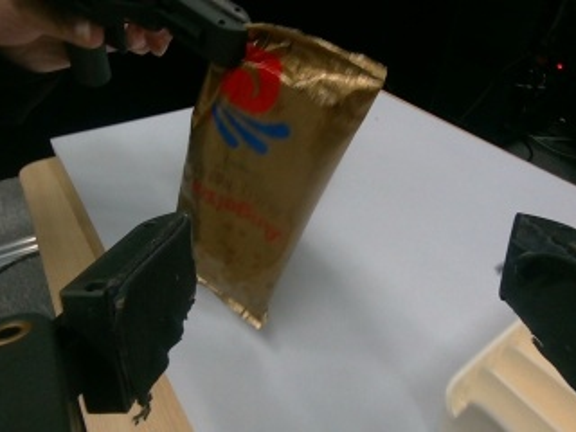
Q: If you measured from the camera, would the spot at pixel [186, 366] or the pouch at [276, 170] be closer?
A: In the depth comparison of the spot at pixel [186, 366] and the pouch at [276, 170], the closer one is the pouch at [276, 170].
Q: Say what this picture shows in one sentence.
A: A gold foil packet with red and blue markings is held above a white tabletop by a black gripping tool, with dark gripper jaws at the edges of the view.
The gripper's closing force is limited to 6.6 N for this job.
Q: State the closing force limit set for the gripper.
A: The closing force limit is 6.6 N.
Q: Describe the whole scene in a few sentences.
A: A shiny gold packet with a red and blue design hangs at a tilt over a white table, and a hand and a black tool are at the top left. Dark gripper jaws come in from the left and right, and a cream-coloured ridged object sits at the lower right. A light wooden edge runs along the left side, and the background is mostly dark.
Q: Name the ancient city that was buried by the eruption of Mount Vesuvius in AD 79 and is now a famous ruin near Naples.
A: The city was Pompeii.
